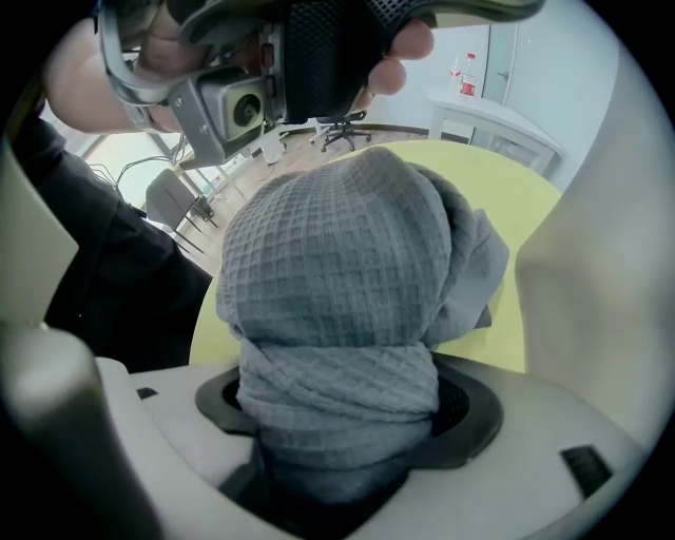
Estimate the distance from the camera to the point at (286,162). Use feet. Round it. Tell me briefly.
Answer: The point at (286,162) sits about 6 feet away.
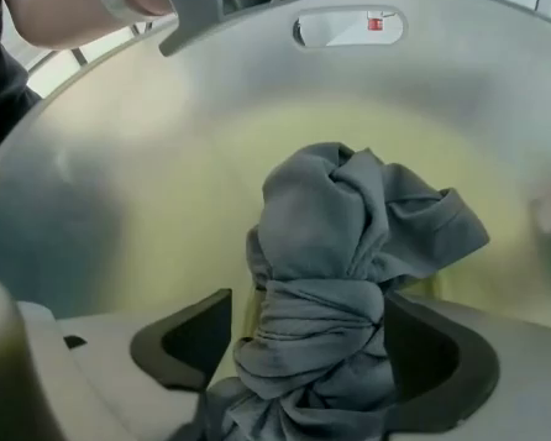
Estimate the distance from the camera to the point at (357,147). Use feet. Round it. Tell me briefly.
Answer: The point at (357,147) sits about 1 foot away.
